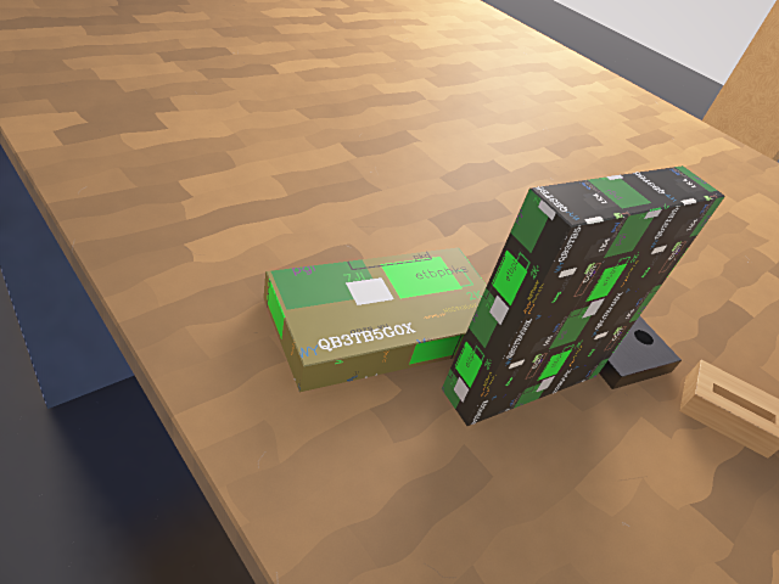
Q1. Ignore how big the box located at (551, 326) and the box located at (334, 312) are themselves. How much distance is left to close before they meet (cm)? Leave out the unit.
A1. 1.8

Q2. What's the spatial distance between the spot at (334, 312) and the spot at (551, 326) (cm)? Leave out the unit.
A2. 15.7

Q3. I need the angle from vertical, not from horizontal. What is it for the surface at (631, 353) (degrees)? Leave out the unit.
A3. 90

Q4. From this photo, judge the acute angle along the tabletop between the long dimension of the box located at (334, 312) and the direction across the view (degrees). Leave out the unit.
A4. 24

